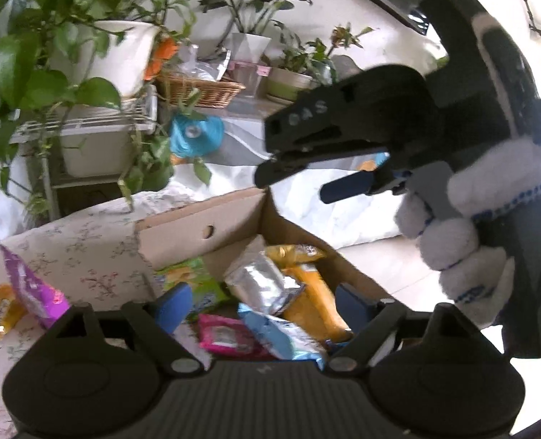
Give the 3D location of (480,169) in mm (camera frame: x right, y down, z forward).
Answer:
(76, -18, 73)

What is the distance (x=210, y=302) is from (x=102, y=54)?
1.035 feet

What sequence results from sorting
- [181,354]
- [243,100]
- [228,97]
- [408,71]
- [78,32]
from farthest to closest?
[243,100], [228,97], [78,32], [408,71], [181,354]

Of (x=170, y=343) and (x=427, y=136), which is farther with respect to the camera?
(x=427, y=136)

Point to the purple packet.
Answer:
(33, 295)

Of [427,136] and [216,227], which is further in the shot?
[216,227]

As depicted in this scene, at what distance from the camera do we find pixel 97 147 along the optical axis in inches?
19.78

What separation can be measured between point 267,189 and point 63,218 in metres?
0.339

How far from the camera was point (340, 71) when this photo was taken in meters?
0.838

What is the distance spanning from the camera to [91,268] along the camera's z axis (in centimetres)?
28.3

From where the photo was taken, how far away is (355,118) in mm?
104

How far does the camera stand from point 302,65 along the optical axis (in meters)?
0.697

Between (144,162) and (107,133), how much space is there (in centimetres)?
22.7

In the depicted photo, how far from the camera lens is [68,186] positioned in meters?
0.494

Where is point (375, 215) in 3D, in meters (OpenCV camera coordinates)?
(0.373, -0.017, 0.898)

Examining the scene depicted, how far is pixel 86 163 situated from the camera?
0.512m

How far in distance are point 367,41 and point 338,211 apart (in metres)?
0.700

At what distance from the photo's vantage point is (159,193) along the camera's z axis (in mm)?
470
